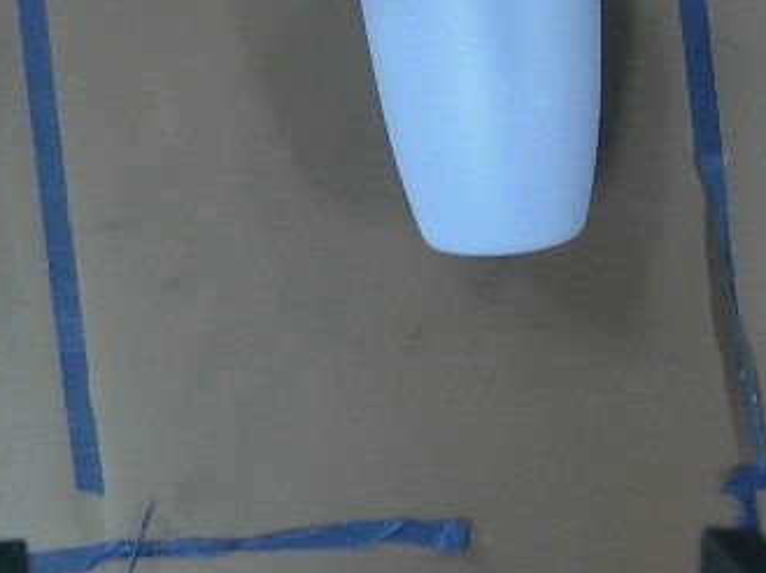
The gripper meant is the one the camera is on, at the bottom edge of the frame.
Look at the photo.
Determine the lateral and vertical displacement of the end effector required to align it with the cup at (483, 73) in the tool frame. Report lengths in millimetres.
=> 48 millimetres to the right, then 69 millimetres up
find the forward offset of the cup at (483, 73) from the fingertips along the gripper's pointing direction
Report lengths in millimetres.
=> 171 millimetres
